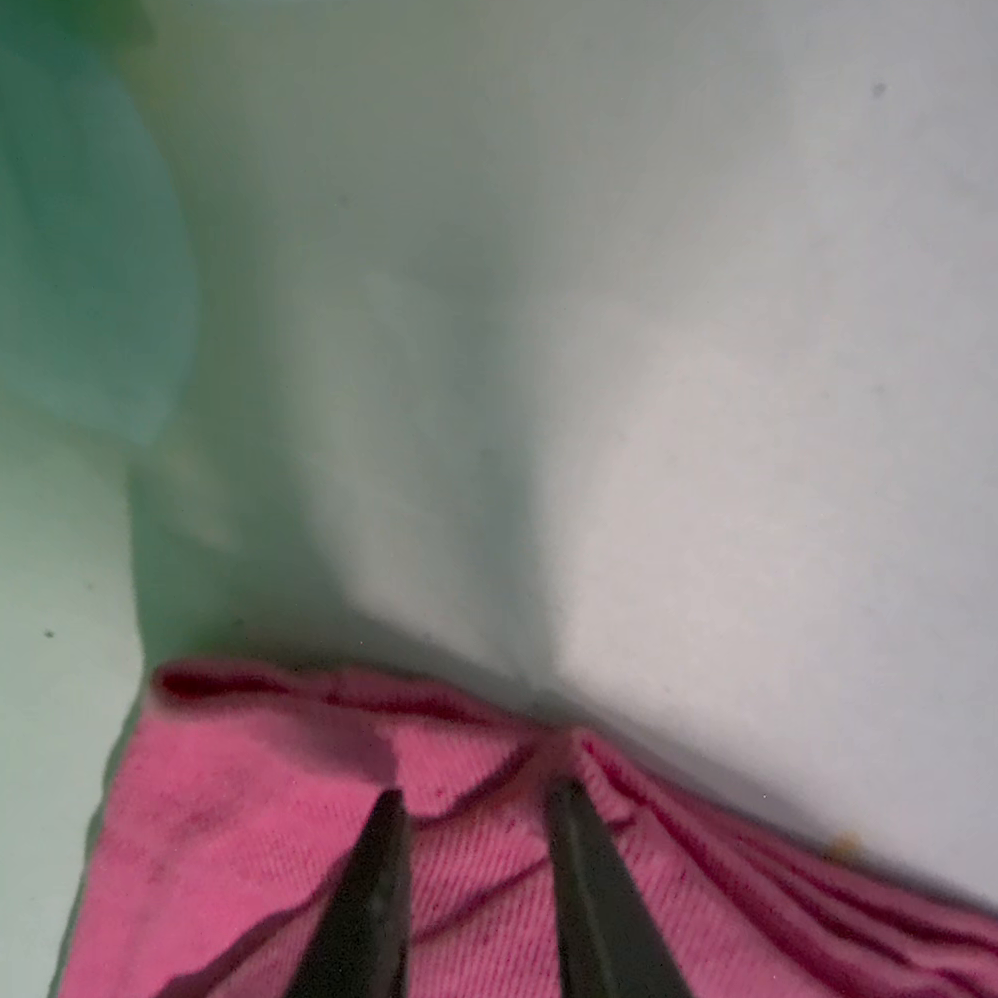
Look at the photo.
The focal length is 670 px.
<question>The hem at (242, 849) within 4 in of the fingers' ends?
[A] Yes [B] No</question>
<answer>[A]</answer>
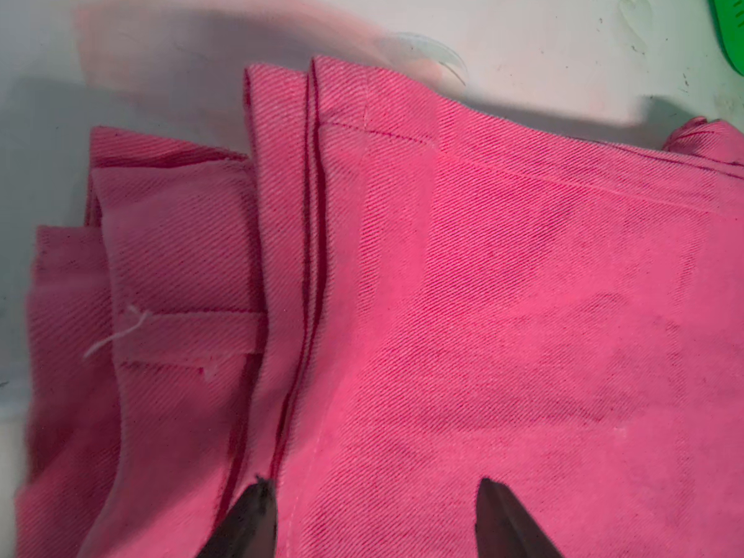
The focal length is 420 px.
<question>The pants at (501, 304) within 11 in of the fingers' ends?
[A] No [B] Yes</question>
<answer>[B]</answer>
